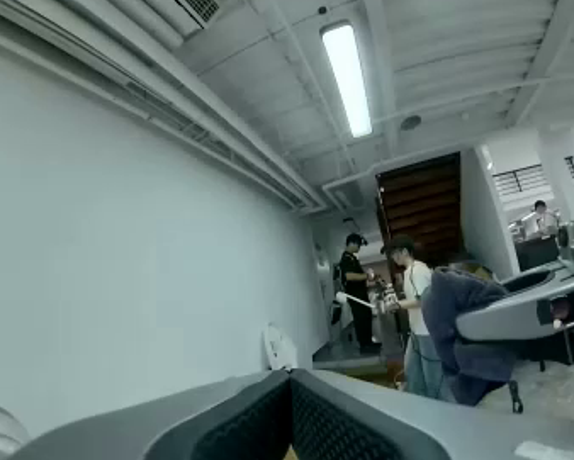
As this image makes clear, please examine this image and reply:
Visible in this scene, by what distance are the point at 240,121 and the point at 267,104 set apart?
46.6 cm

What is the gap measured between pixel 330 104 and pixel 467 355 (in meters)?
2.39

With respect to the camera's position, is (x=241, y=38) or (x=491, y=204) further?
(x=491, y=204)

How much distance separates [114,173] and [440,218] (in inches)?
164.96

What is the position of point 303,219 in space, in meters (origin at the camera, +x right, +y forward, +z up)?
(0.256, 4.059, 0.165)

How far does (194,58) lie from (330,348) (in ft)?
11.86

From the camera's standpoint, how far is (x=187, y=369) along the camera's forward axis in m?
1.38

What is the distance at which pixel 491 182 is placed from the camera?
105.58 inches

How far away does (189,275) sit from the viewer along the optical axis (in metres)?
1.63

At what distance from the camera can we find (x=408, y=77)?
1965mm

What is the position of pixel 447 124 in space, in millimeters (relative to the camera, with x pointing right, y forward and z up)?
(1942, 2710, 1312)

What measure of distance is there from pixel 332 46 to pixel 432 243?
366.9cm

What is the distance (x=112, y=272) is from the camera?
114.6 centimetres

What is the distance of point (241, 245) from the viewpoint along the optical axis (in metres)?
2.31

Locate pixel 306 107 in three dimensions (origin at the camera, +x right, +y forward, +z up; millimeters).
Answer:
(172, 2210, 1113)

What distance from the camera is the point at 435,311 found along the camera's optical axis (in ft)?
0.64

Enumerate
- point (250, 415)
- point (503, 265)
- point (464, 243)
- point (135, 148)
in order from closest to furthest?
1. point (250, 415)
2. point (135, 148)
3. point (503, 265)
4. point (464, 243)

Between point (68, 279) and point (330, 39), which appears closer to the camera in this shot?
point (68, 279)

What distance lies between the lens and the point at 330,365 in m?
2.85

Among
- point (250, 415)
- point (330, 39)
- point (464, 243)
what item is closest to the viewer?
point (250, 415)

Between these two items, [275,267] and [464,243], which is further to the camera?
[464,243]

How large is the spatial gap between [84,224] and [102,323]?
48.1cm

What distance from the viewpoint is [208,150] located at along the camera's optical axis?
1938mm
